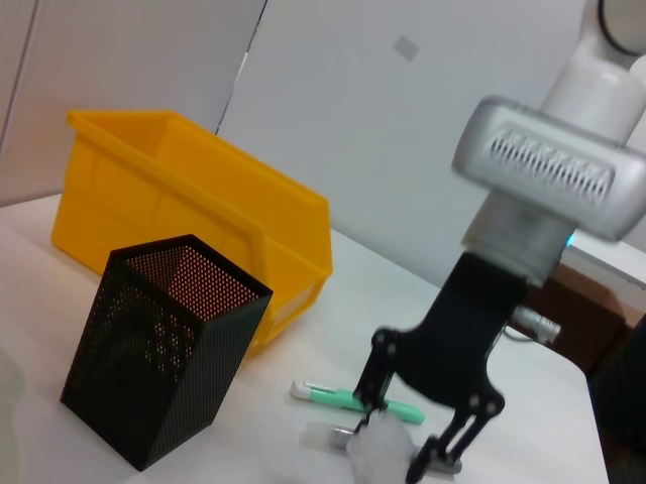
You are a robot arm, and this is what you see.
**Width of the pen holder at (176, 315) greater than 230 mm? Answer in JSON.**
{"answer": false}

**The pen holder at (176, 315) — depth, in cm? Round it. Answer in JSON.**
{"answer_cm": 33}

